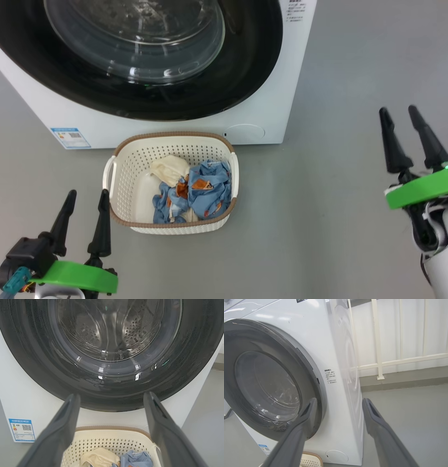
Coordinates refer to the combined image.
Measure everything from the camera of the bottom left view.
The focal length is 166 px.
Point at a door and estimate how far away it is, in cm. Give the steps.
Position in the image: (204, 335)
Endpoints: (1, 331), (223, 331)
Apparent span = 223 − 1 = 222 px
True span ≈ 43.5 cm
Depth = focal length × true span / apparent span = 166 × 43.5 / 222 = 32.5 cm
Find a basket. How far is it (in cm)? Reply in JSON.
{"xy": [110, 442], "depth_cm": 49.4}
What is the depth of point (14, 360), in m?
0.374
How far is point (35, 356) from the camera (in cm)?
35.3
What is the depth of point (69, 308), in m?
0.357
